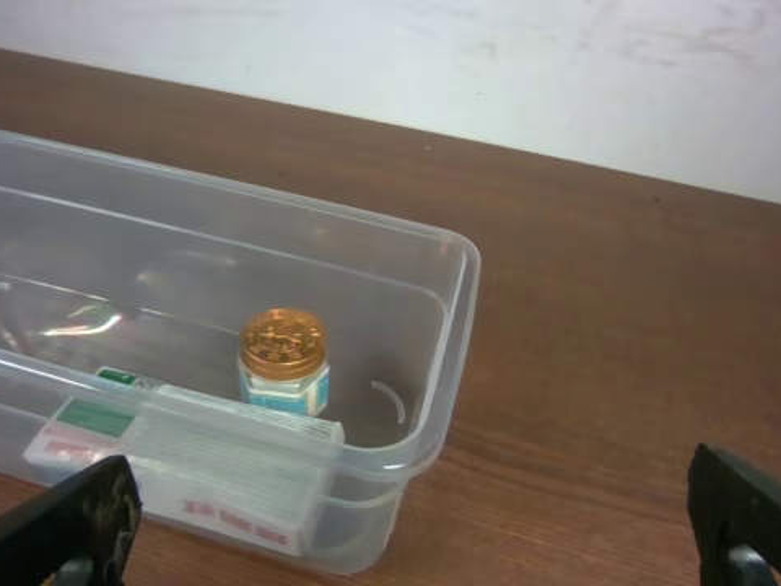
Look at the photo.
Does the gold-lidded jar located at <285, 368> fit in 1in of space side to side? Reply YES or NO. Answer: NO
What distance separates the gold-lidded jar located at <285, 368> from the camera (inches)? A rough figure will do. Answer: approximately 9in
